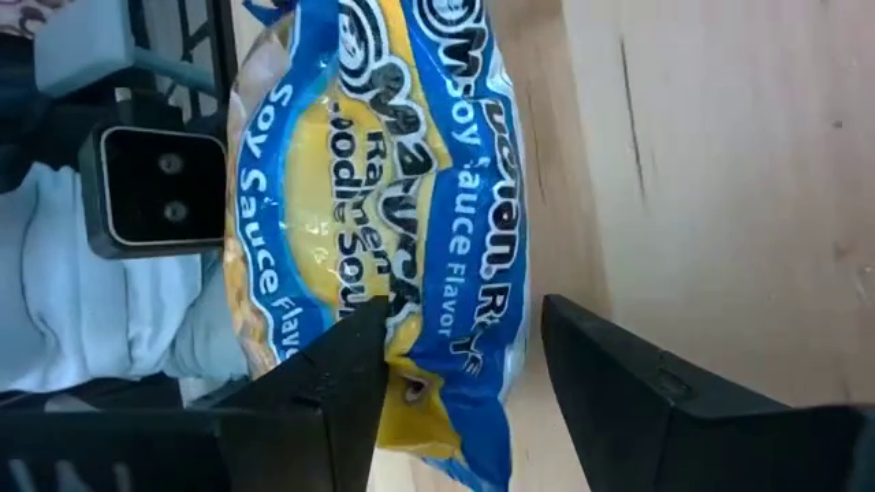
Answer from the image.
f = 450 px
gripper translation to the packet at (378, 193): Left: 0.9 inches; up: 1.3 inches; back: 0.0 inches
